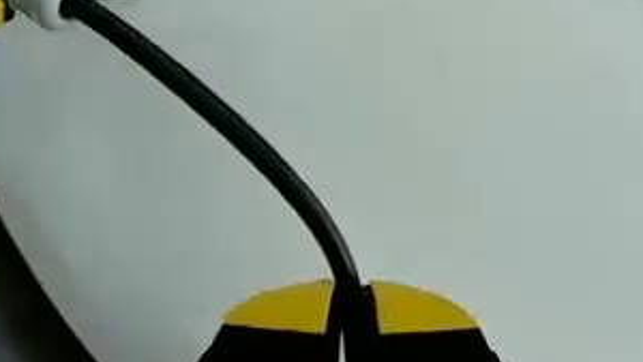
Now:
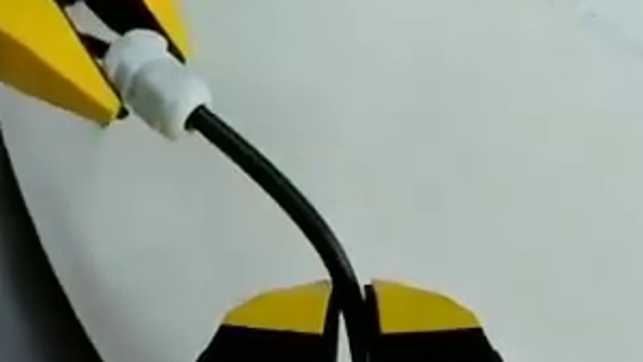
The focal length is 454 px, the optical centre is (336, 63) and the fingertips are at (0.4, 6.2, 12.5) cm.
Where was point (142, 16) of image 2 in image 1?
out of view
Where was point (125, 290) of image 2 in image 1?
[89, 261]
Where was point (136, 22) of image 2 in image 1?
out of view
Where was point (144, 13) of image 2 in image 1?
out of view
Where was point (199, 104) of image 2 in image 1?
out of view
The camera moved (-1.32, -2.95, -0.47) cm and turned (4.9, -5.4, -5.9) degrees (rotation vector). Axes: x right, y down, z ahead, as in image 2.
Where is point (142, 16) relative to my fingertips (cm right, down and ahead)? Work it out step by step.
In image 1: out of view, so can't triangulate
Estimated depth ≈ 13.2 cm
Right of the camera ≈ -6.0 cm
Down from the camera ≈ -1.5 cm
From the fingertips = (right, down, depth) − fingertips = (-6.0, -1.5, 13.2) − (0.4, 6.2, 12.5) = (-6.4, -7.7, 0.7) cm
If I closed now, would that point be between the fingertips? no
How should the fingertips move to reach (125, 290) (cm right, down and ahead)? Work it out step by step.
In image 1: (89, 261)
Lens distortion: too large to triangulate
Estimated depth ≈ 22.2 cm
Right of the camera ≈ -12.4 cm
Down from the camera ≈ 13.3 cm
From the fingertips = (right, down, depth) − fingertips = (-12.4, 13.3, 22.2) − (0.4, 6.2, 12.5) = (-12.8, 7.1, 9.7) cm
If I closed now, would that point be between the fingertips? no
